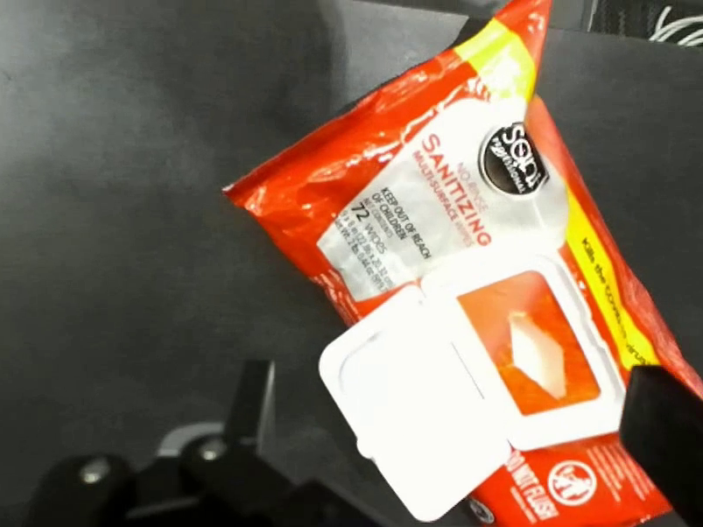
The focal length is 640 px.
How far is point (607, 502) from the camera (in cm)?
34.4
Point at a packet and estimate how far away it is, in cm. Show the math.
Pixel: (423, 204)
Opposite edges: (330, 390), (614, 243)
Apparent size = sqrt((614 - 330)^2 + (390 - 243)^2) = 320 px
Physical size: about 15.7 cm
Depth = focal length * physical size / apparent size = 640 * 15.7 / 320 = 31.4 cm
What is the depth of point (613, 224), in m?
0.350
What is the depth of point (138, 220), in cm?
32.2
